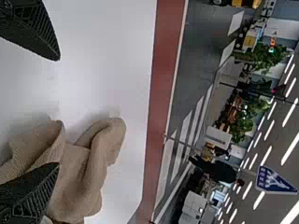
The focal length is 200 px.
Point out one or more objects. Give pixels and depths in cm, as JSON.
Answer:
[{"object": "blue sign", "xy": [276, 181], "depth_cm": 285.6}]

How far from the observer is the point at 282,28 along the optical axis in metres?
12.563

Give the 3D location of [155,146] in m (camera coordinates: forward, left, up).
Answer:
(3.507, -0.098, -0.605)

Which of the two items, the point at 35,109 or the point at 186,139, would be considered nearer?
the point at 35,109

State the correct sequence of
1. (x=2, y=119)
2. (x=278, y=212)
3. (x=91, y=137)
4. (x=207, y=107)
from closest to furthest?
(x=2, y=119), (x=91, y=137), (x=278, y=212), (x=207, y=107)

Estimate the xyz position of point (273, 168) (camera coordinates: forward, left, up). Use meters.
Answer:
(7.301, -4.356, -1.998)

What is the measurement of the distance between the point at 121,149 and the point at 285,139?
8241mm

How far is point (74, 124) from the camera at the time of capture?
337 millimetres

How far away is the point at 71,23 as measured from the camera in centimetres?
26.8

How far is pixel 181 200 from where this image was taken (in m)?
8.772

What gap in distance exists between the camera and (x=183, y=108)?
4.299m

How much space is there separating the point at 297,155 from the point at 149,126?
15.583 feet

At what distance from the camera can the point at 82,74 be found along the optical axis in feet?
1.044

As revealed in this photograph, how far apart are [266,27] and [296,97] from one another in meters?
7.011

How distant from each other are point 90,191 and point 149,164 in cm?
331.5

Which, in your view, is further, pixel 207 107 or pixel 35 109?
pixel 207 107

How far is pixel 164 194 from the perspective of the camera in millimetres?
5615

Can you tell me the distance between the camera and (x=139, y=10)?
1.275 feet
